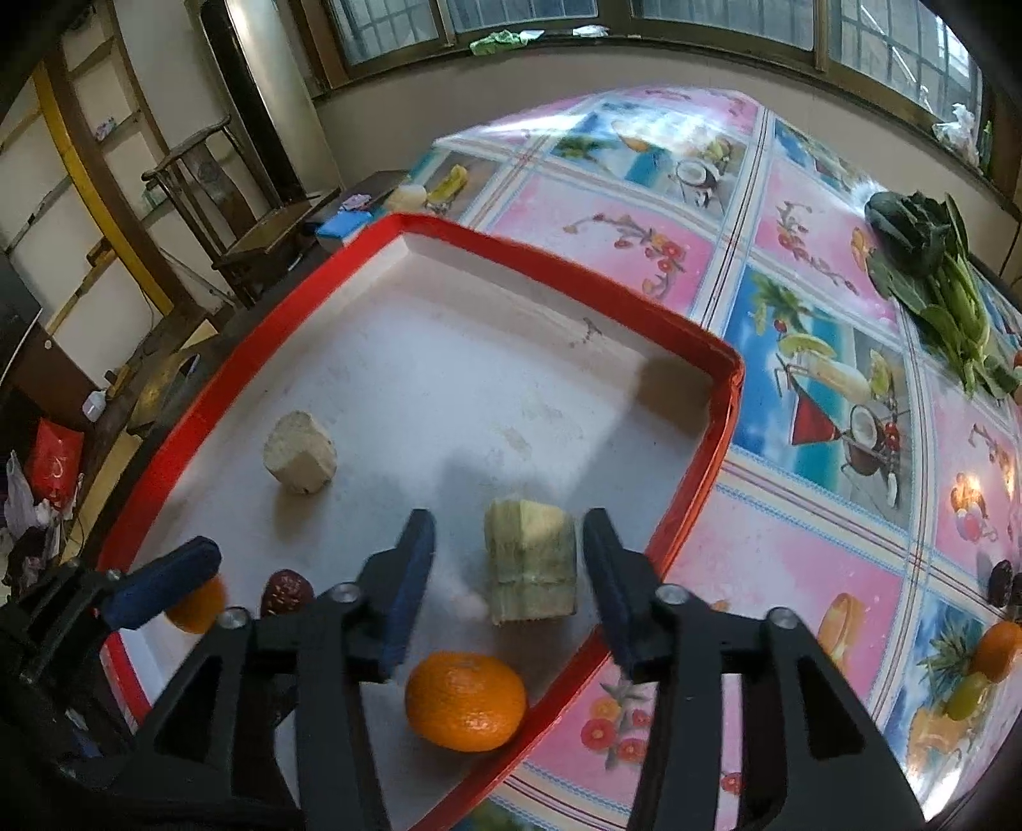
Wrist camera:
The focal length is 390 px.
After the wrist spins the camera half a turn around its viewing axis, where would the sugarcane chunk at (530,537) be relative to the pale chunk at (299,454): left or right?
=> Left.
For someone being photographed and looking back at this camera, is the pale chunk at (299,454) on their right or left?
=> Right.
